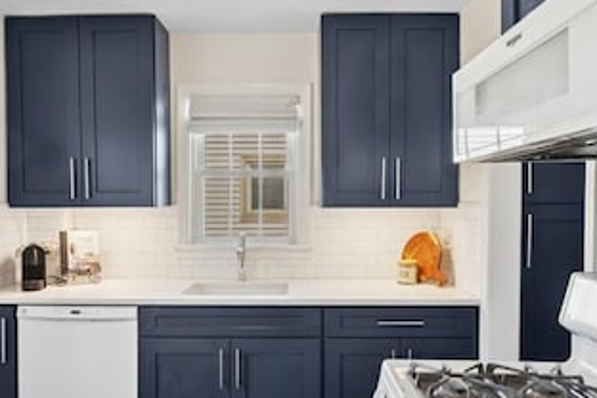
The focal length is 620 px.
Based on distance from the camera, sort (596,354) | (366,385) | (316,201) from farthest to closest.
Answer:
(316,201) > (366,385) > (596,354)

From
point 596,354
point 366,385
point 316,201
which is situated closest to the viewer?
point 596,354

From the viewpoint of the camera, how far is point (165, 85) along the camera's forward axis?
3.55 meters

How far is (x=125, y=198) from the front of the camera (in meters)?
3.36

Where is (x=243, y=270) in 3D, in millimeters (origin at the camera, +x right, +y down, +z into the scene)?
(-326, 428, 3658)

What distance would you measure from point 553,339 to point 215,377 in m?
1.62

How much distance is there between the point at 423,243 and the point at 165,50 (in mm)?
1855

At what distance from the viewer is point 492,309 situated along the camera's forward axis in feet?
9.42

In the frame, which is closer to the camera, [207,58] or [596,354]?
[596,354]

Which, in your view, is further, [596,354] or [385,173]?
[385,173]

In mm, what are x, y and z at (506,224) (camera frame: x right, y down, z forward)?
(948, 120, 2838)

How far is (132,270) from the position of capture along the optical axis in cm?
371

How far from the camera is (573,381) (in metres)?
1.54

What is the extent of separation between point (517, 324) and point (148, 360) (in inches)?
70.4

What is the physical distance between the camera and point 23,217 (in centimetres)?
356

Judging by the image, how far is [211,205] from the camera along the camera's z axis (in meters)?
3.75

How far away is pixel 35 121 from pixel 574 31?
304 cm

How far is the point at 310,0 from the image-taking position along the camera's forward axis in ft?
10.2

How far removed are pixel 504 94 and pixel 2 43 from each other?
9.73 feet

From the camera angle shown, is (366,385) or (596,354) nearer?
(596,354)

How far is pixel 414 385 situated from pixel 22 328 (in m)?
2.27

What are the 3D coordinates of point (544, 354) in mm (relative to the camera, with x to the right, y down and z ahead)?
(1128, 718, 2844)

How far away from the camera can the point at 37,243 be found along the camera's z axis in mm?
3519
